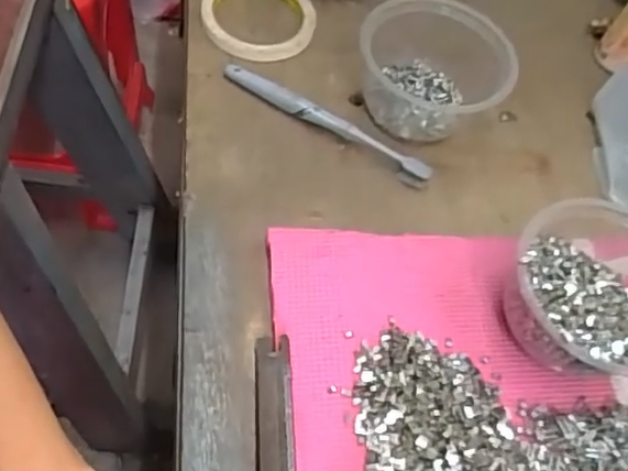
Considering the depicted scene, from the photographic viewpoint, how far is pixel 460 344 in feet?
1.416

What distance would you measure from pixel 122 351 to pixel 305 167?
571mm

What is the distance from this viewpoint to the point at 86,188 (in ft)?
3.433

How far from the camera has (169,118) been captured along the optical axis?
53.95 inches

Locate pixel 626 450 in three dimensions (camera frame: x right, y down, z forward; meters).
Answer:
(0.182, 0.131, 0.405)

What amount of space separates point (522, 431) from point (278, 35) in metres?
0.358

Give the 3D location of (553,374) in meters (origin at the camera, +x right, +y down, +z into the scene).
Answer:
(0.150, 0.092, 0.435)

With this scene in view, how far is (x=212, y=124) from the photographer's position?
0.501 metres

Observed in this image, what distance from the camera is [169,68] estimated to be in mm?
1467

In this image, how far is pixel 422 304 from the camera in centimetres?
44.1

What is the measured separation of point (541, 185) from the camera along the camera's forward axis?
21.29 inches

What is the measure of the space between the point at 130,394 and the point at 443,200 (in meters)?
0.605

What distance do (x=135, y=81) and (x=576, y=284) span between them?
106.5 centimetres

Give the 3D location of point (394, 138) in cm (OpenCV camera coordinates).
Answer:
(5.8, -7.5, 52.6)

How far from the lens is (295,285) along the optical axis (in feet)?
1.397

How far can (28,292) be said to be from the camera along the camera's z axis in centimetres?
64.6
